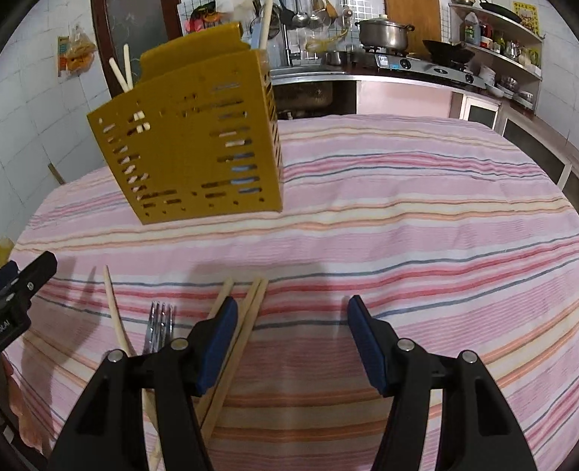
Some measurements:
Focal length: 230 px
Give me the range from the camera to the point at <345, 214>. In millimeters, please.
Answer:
About 175 mm from the camera.
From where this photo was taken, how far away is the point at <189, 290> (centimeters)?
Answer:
It's roughly 14.4 cm from the lens.
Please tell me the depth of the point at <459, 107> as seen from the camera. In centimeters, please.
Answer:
The point at <459, 107> sits about 78.3 cm away.
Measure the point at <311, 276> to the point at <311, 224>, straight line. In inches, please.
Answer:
It's about 1.8 in.
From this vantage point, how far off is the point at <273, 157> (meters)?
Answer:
It's about 0.161 m away.
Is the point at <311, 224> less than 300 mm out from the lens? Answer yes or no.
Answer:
Yes
